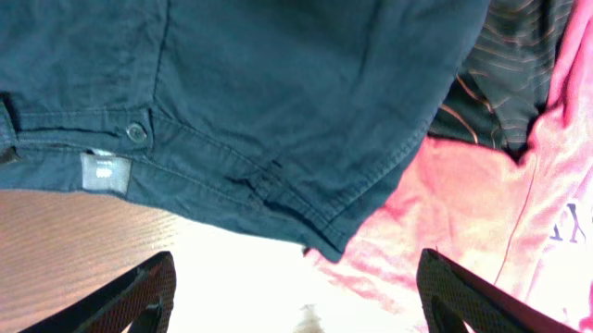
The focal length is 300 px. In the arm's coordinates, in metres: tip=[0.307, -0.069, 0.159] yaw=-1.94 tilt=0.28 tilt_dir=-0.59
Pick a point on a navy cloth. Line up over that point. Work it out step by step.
Navy cloth: at (262, 100)
Spot straight below the gripper: (282, 176)
Error right in the picture ≈ -0.016 m
Error up in the picture ≈ 0.064 m
Picture right, in the arm's axes = (cos(yaw), sin(yaw)) = (cos(-1.94), sin(-1.94)) = (-0.361, -0.933)
Picture up, in the arm's axes = (-sin(yaw), cos(yaw)) = (0.933, -0.361)
Move = error right · picture right + error up · picture up = -0.016 · (-0.361, -0.933) + 0.064 · (0.933, -0.361) = (0.065, -0.008) m
Goal = tip + move = (0.307, -0.069) + (0.065, -0.008) = (0.372, -0.077) m
Length of the move = √(0.065² + (-0.008)²) = 0.065 m
Lined up to begin with (within 0.02 m)? 0.065 ≥ 0.02, so no
